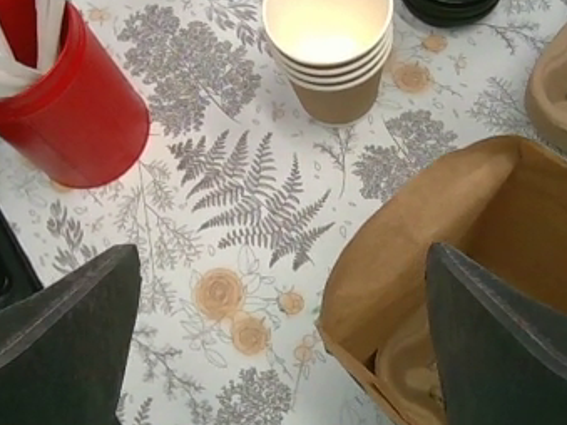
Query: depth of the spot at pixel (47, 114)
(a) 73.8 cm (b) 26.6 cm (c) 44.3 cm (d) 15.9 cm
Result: c
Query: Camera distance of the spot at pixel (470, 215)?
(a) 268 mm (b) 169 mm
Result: a
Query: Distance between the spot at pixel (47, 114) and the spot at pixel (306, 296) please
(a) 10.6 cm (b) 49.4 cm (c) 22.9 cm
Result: c
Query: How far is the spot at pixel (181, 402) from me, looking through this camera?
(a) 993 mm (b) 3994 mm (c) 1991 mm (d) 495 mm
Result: d
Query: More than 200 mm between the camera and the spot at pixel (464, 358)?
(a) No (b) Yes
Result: a
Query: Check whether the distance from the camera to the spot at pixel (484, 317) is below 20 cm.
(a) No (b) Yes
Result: b
